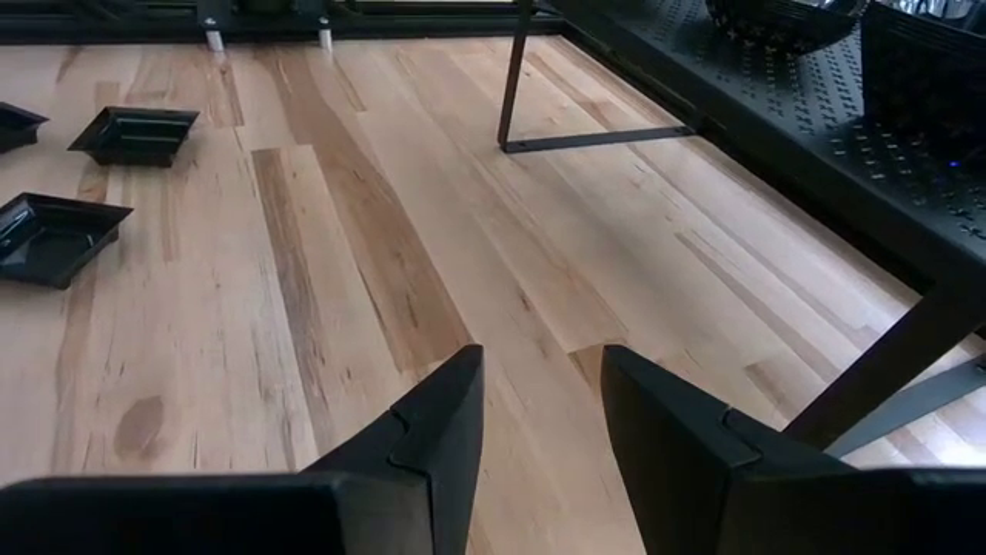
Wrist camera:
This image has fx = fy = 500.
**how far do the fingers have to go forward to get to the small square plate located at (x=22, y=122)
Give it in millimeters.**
256

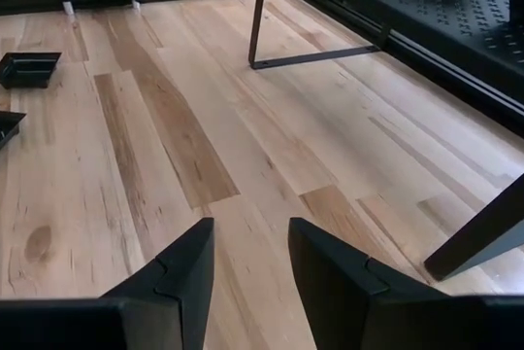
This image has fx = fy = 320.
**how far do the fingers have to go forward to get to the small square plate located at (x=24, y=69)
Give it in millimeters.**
286

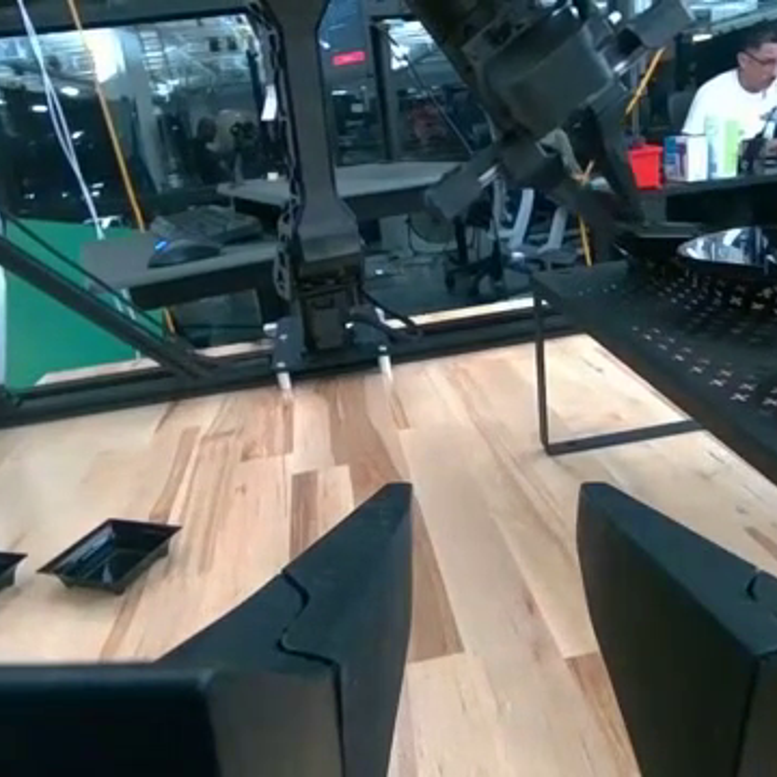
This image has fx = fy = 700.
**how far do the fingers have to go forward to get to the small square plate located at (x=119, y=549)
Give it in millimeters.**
293

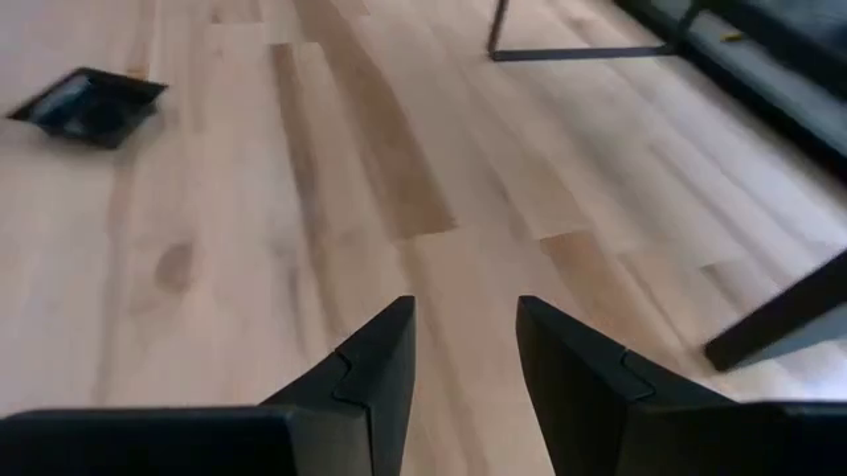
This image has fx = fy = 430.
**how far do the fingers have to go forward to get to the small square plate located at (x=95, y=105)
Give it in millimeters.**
191

